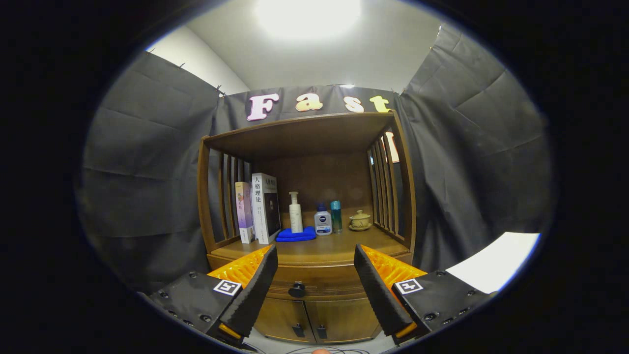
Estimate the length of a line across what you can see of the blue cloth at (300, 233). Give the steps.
Real size: about 13.4 cm
Edges: (277, 236), (315, 232)
Size in pixels = sqrt((315 - 277)^2 + (236 - 232)^2) = 38 px
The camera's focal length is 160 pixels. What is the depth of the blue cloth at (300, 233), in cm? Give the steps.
Distance = focal length * real size / size in pixels = 160 * 13.4 / 38 = 56.4 cm
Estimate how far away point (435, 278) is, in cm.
6.0
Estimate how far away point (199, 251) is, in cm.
68.8
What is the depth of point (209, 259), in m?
0.343
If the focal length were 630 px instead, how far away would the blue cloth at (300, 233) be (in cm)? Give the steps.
Distance = focal length * real size / size in pixels = 630 * 13.4 / 38 = 222.2 cm
